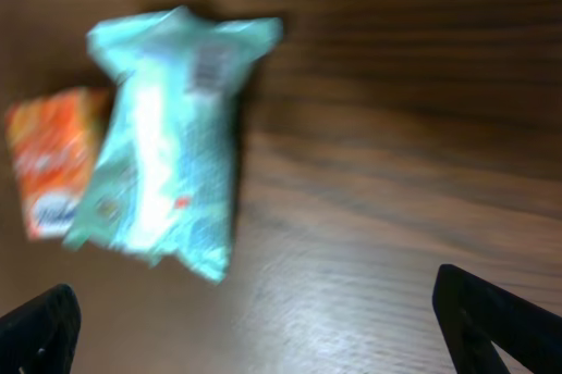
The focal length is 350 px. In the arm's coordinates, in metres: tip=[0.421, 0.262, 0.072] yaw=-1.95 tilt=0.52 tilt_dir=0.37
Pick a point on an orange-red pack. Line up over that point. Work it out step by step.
Orange-red pack: at (53, 123)
Where the gripper would land: (305, 242)
Offset right in the picture ≈ -0.120 m
Offset up in the picture ≈ 0.056 m
Picture right, in the arm's axes = (cos(yaw), sin(yaw)) = (cos(-1.95), sin(-1.95)) = (-0.370, -0.929)
Picture up, in the arm's axes = (-sin(yaw), cos(yaw)) = (0.929, -0.370)
Move = offset right · picture right + offset up · picture up = -0.120 · (-0.370, -0.929) + 0.056 · (0.929, -0.370) = (0.096, 0.091) m
Target = tip + move = (0.421, 0.262) + (0.096, 0.091) = (0.517, 0.353) m
Distance to move = √(0.096² + 0.091²) = 0.132 m
Lined up already (within 0.02 m)? 0.132 ≥ 0.02, so no
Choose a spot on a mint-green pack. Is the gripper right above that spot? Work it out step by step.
Mint-green pack: at (176, 58)
Where the gripper would land: (305, 242)
Offset right in the picture ≈ -0.043 m
Offset up in the picture ≈ 0.079 m
Picture right, in the arm's axes = (cos(yaw), sin(yaw)) = (cos(-1.95), sin(-1.95)) = (-0.370, -0.929)
Picture up, in the arm's axes = (-sin(yaw), cos(yaw)) = (0.929, -0.370)
Move = offset right · picture right + offset up · picture up = -0.043 · (-0.370, -0.929) + 0.079 · (0.929, -0.370) = (0.089, 0.011) m
Target = tip + move = (0.421, 0.262) + (0.089, 0.011) = (0.510, 0.273) m
Distance to move = √(0.089² + 0.011²) = 0.090 m
Lined up (within 0.02 m)? 0.090 ≥ 0.02, so no
